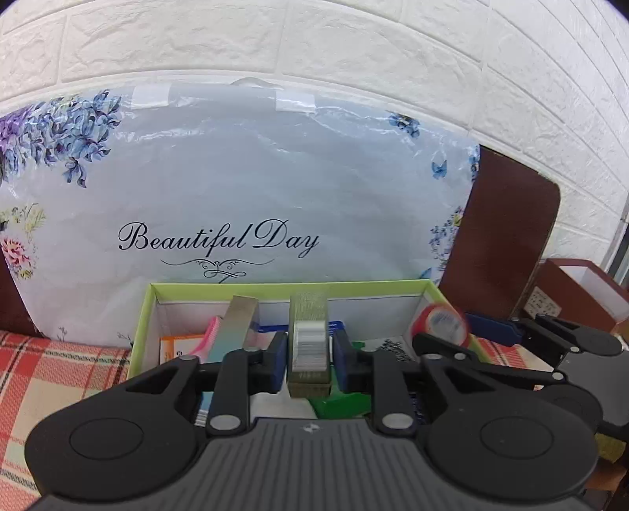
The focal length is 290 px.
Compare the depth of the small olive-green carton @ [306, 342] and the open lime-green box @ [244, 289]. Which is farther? The open lime-green box is more distant.
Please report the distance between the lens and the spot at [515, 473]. 3.5 cm, roughly.
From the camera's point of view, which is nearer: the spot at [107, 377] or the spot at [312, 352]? Closer: the spot at [312, 352]
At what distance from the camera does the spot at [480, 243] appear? Looks like 30.1 cm.
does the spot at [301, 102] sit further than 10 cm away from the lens Yes.
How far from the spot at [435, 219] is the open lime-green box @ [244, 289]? Just about 19.3 cm.
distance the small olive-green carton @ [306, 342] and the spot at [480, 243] About 26.6 cm, straight-line.
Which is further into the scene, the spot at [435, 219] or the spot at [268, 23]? The spot at [435, 219] is farther.
